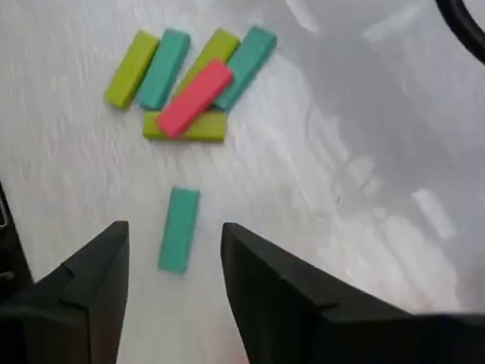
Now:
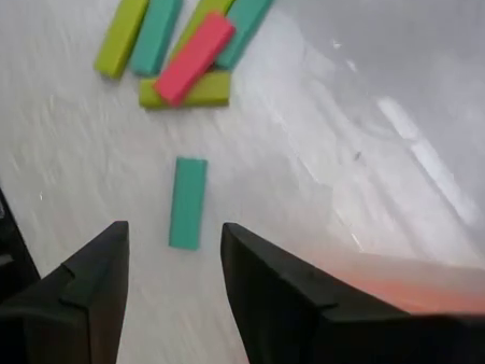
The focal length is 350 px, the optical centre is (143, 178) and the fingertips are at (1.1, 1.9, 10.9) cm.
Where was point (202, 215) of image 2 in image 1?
[192, 241]
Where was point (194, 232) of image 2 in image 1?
[183, 256]
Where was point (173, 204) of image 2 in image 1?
[166, 229]
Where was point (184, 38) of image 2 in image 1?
[187, 79]
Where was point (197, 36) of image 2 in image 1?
[199, 79]
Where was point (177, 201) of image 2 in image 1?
[170, 227]
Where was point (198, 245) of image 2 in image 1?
[187, 268]
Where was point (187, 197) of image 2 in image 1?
[179, 224]
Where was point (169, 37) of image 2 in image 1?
[174, 77]
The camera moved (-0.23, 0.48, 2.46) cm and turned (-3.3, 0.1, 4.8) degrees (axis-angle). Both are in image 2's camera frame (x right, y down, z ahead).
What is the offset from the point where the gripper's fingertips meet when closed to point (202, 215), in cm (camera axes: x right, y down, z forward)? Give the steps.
Match in image 1: (192, 241)
Lens distortion: small
With the camera's turn undone = (192, 241) rotated by (3.3, -0.1, -4.8) degrees = (195, 216)
Parallax in x = 195 - 202 = -7 px, too small to triangulate
Depth by eye ≈ 30.6 cm
Right of the camera = (x - centre x) * depth / focal length = (202 - 143) * 30.6 / 350 = 5.2 cm
Down from the camera = (y - centre y) * depth / focal length = (215 - 178) * 30.6 / 350 = 3.2 cm
From the fingertips = (right, down, depth) - fingertips = (5.2, 3.2, 30.6) - (1.1, 1.9, 10.9) = (4.1, 1.3, 19.7) cm
Would the fingertips close on that exact spot? no
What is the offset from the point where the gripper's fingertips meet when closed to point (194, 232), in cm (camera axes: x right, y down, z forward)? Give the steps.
Match in image 1: (183, 256)
Lens distortion: small
With the camera's turn undone = (183, 256) rotated by (3.3, -0.1, -4.8) degrees = (187, 232)
Parallax in x = 187 - 194 = -7 px, too small to triangulate
Depth by eye ≈ 29.4 cm
Right of the camera = (x - centre x) * depth / focal length = (194 - 143) * 29.4 / 350 = 4.3 cm
Down from the camera = (y - centre y) * depth / focal length = (232 - 178) * 29.4 / 350 = 4.5 cm
From the fingertips = (right, down, depth) - fingertips = (4.3, 4.5, 29.4) - (1.1, 1.9, 10.9) = (3.2, 2.6, 18.5) cm
Would the fingertips close on that exact spot? no
